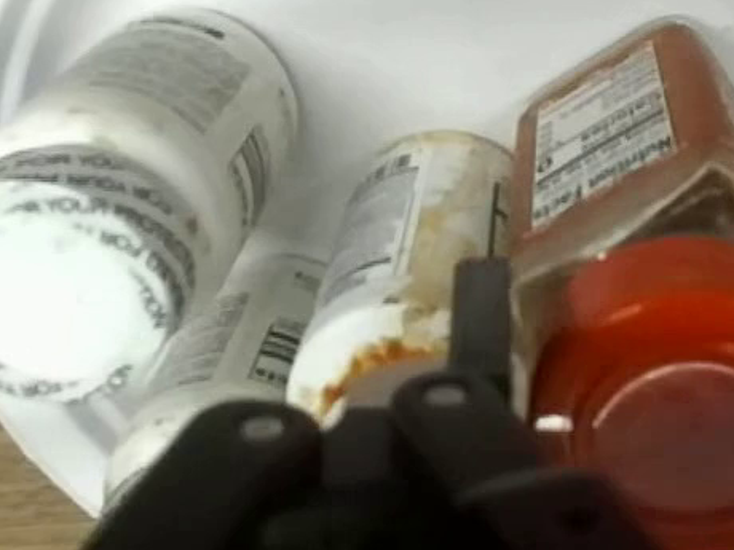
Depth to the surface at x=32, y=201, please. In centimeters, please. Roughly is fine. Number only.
18

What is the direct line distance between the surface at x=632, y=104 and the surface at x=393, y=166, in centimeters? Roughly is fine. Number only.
6

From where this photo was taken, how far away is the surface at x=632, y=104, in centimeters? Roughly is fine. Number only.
20

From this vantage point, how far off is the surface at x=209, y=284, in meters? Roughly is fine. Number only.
0.20

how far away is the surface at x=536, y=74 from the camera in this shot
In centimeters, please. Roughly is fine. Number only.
24

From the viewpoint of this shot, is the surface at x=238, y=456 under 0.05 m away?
no

